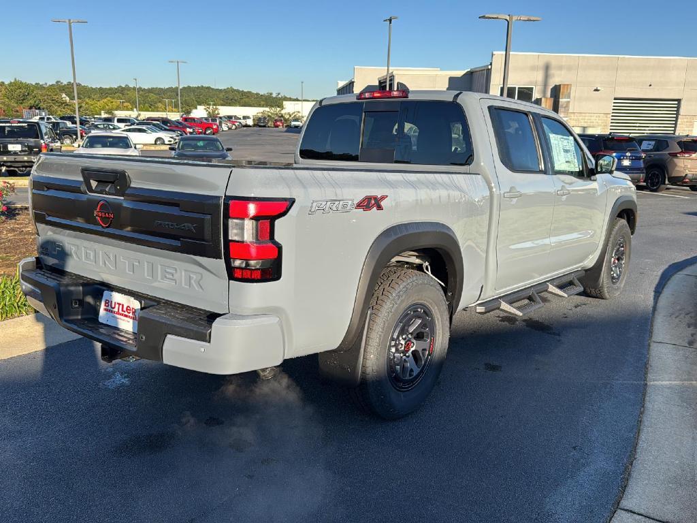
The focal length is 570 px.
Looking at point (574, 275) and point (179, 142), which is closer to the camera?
point (574, 275)

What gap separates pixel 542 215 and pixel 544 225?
11 centimetres

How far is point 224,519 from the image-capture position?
2.68 m

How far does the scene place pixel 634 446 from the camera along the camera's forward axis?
3387 millimetres

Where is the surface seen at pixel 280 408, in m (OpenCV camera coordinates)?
(-0.45, 0.97, 3.73)

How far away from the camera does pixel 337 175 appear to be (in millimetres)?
2941

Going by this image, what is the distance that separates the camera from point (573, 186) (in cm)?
510

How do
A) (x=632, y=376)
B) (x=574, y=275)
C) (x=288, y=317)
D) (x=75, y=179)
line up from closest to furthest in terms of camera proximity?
(x=288, y=317)
(x=75, y=179)
(x=632, y=376)
(x=574, y=275)

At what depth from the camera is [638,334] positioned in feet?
17.5

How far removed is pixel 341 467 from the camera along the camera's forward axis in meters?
3.12

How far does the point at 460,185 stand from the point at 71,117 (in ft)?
202

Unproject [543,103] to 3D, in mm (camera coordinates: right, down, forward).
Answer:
(12259, -9949, 35750)

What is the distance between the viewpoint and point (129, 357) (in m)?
3.36

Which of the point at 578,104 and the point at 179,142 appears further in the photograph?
the point at 578,104

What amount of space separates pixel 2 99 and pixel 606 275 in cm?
8559

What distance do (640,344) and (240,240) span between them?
408 centimetres

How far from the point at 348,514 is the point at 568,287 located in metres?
3.77

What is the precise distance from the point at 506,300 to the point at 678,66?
148 feet

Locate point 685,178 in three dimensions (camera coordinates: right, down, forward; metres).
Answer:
(10.78, -2.65, 18.22)

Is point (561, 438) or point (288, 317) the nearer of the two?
point (288, 317)

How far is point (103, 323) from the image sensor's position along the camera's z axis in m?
3.28

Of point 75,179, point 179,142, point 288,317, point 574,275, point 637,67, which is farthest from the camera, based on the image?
point 637,67

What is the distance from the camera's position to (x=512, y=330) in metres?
5.42
